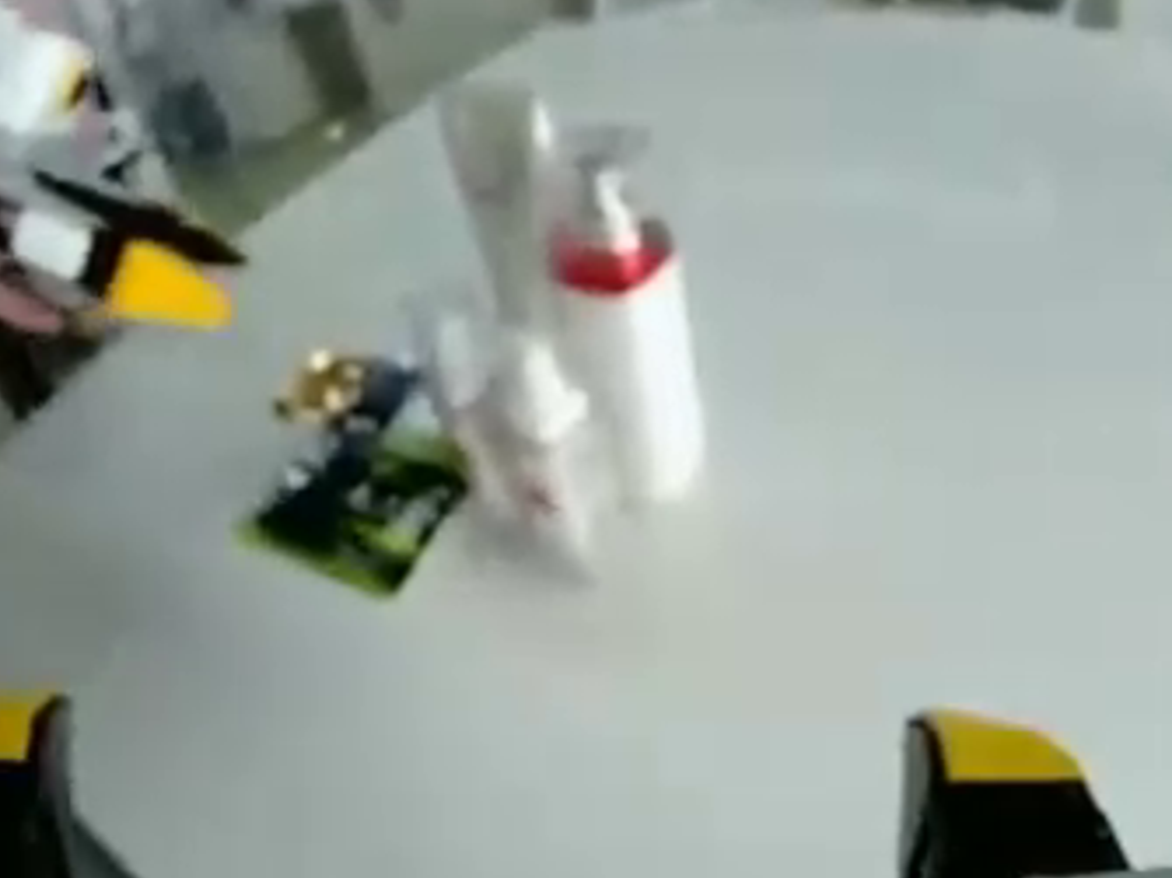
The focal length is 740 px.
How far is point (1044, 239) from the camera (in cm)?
38.1
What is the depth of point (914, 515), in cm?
27.3
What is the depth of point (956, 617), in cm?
23.1
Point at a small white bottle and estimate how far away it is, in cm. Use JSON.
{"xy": [547, 445], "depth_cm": 25.8}
